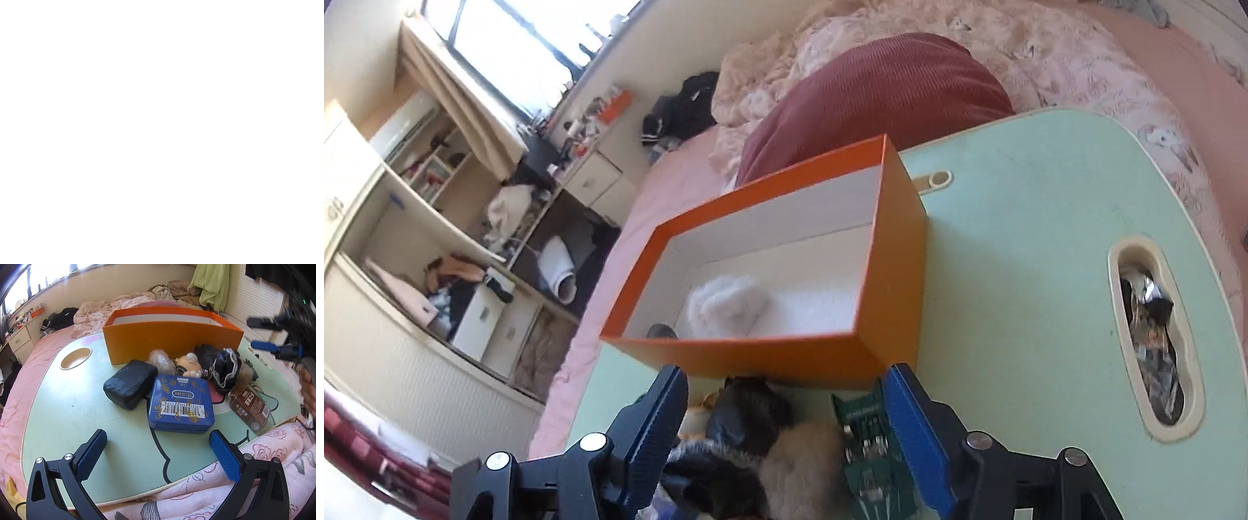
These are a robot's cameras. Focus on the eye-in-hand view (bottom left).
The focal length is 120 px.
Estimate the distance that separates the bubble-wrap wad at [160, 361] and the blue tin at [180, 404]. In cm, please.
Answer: Just about 6cm.
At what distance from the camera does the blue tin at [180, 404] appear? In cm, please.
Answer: Maybe 11cm.
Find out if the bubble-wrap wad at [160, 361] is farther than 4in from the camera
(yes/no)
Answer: Yes.
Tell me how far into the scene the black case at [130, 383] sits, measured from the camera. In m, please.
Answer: About 0.12m from the camera.
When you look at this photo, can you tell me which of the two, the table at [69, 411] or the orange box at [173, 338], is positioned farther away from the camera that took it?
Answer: The orange box lies farther out.
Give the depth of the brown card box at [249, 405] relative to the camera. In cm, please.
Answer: 11cm from the camera.
